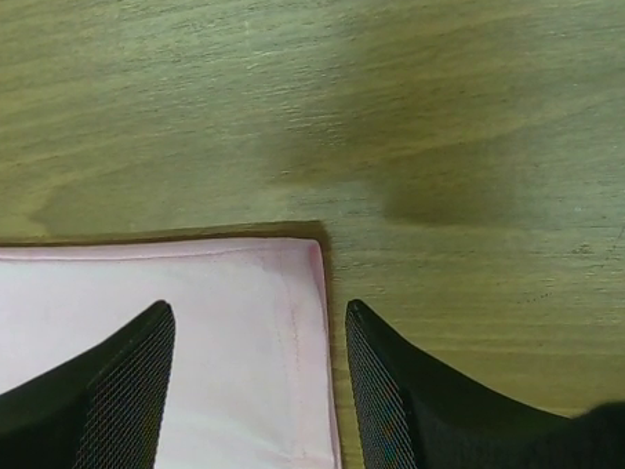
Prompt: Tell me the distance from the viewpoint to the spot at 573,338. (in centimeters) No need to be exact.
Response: 18

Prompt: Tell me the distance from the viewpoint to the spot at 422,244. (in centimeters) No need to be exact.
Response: 18

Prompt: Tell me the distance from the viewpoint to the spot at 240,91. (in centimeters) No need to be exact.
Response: 17

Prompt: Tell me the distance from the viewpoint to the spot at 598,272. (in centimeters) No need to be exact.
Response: 17

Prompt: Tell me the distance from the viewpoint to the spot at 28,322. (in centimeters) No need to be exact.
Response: 24

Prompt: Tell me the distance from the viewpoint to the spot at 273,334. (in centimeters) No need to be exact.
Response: 21

